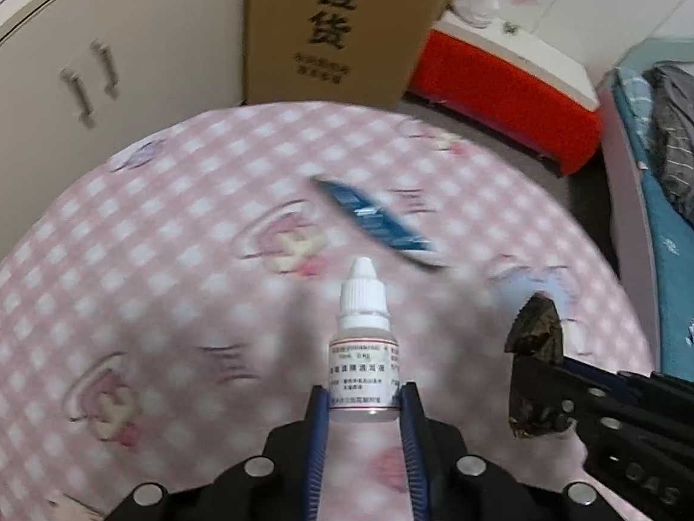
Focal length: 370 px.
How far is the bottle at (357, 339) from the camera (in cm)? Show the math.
Physical size ≈ 2.1 cm
Edges: (332, 339), (395, 339)
Size in the image = 395 - 332 = 63 px
Depth = focal length * physical size / size in the image = 370 * 2.1 / 63 = 12.3 cm
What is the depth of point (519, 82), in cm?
99.8
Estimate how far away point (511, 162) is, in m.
1.287
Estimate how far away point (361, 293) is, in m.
0.130
